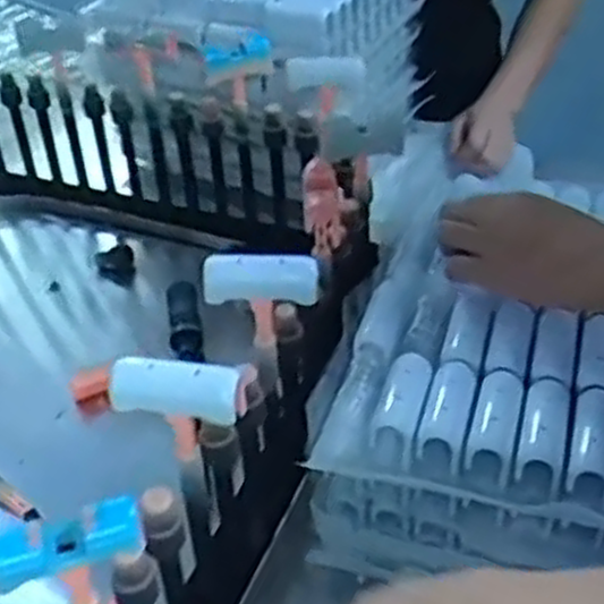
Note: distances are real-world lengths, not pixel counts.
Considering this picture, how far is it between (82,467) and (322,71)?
0.737 metres

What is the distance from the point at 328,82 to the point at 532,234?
0.310 m

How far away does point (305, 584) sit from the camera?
2.223ft

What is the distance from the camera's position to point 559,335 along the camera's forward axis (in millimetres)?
632

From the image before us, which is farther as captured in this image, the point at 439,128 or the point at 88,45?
the point at 439,128

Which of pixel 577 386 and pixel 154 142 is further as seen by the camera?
pixel 154 142

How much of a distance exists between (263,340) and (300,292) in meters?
0.057

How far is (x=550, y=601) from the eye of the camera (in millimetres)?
352

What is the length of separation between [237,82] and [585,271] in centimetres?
46.5

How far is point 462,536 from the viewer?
1.976ft

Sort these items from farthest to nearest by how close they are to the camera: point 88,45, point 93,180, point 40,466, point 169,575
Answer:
point 40,466
point 93,180
point 88,45
point 169,575

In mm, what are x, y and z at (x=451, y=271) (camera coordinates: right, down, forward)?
(109, -22, 650)

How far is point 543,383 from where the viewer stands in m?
0.599

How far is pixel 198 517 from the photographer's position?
0.624 meters

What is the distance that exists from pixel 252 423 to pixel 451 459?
15.6 cm

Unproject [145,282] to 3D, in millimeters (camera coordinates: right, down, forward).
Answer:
(-197, -25, 1144)

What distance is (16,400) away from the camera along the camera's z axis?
1260 millimetres

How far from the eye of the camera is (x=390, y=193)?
107.4cm

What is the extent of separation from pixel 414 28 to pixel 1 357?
69.2 cm

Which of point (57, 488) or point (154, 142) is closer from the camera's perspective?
point (154, 142)

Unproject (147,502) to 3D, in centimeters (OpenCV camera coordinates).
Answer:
(-9.2, 12.0, 54.8)

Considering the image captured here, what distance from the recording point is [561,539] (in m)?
0.582

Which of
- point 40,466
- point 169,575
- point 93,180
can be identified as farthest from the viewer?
point 40,466
